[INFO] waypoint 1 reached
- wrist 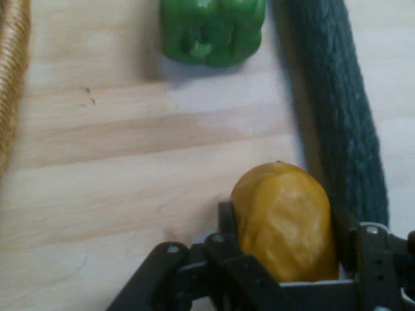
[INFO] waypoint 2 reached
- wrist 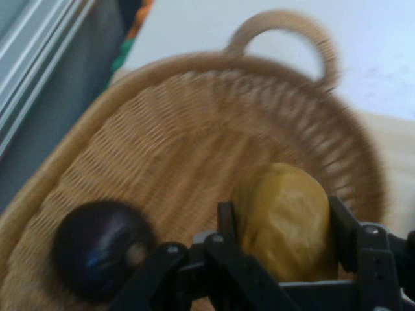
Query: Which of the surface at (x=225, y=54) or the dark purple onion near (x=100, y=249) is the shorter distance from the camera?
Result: I'd say the dark purple onion near (x=100, y=249).
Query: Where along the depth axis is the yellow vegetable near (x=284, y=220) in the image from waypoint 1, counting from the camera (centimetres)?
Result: Approximately 15.7 centimeters.
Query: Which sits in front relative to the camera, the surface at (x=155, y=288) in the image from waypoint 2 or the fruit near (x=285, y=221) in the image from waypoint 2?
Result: The surface at (x=155, y=288) in the image from waypoint 2 is closest.
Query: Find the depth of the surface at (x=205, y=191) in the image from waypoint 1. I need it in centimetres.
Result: The depth is 25.5 centimeters.
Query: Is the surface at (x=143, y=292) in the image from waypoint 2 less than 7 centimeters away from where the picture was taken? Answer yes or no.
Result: no
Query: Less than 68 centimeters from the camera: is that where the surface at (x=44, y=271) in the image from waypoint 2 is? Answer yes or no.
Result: yes
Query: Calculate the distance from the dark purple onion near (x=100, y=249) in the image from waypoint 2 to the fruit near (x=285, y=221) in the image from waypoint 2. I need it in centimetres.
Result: Around 16.5 centimeters.
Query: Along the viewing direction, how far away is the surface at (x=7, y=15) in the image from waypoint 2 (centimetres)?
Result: 48.9 centimeters.
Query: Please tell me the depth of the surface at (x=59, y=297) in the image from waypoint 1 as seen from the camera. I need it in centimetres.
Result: 22.8 centimeters.
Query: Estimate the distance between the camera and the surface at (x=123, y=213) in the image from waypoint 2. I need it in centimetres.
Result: Looks like 29.7 centimeters.
